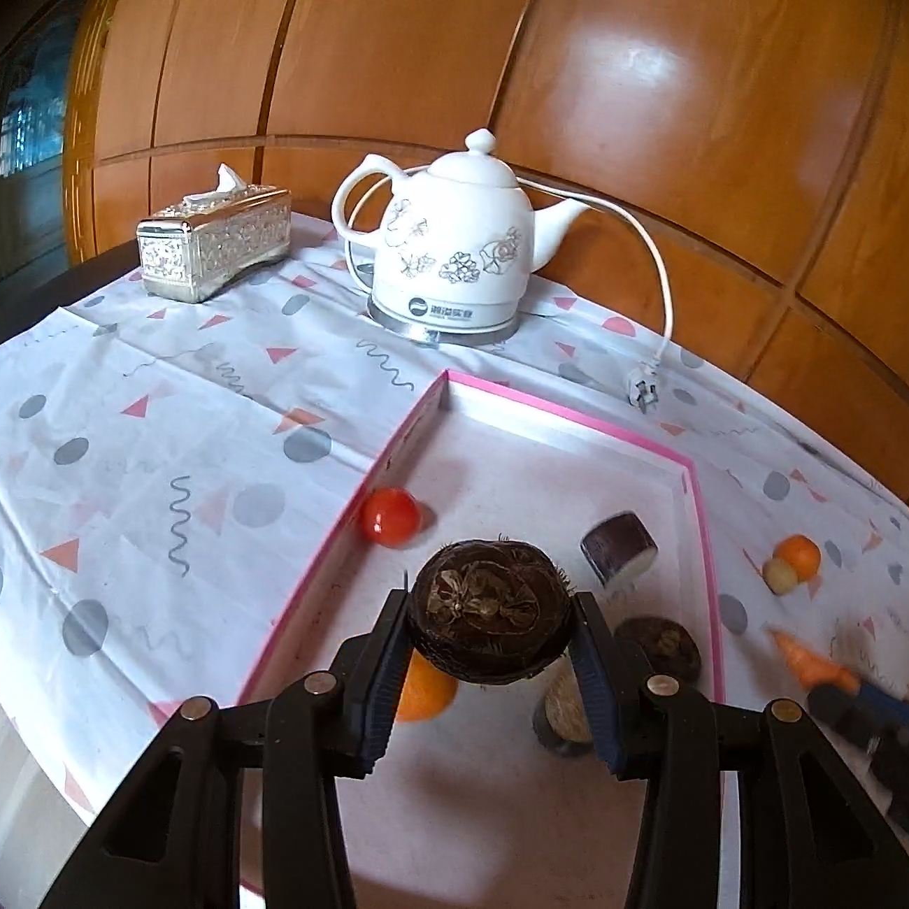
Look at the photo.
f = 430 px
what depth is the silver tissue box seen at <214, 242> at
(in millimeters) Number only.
323
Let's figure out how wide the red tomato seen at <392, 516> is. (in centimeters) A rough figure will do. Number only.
3
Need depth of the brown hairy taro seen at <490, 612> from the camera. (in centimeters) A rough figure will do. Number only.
10
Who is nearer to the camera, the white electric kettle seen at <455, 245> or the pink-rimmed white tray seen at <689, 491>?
pink-rimmed white tray
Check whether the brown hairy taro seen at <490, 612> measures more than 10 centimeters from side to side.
Nope.
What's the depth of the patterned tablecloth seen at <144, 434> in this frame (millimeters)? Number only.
219
